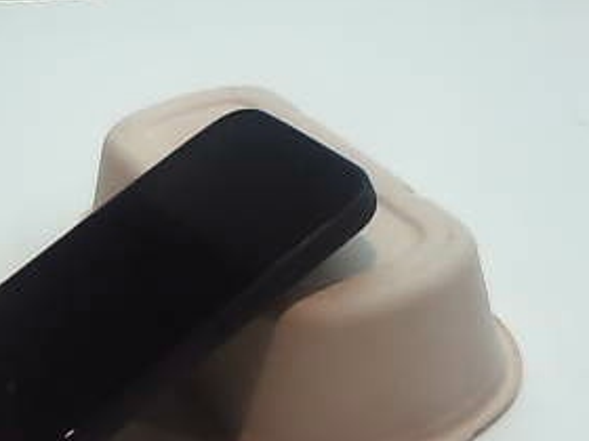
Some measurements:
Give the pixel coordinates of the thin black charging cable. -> Thin black charging cable not visible.
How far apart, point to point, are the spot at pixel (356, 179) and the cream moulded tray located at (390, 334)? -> Approximately 1.8 in.
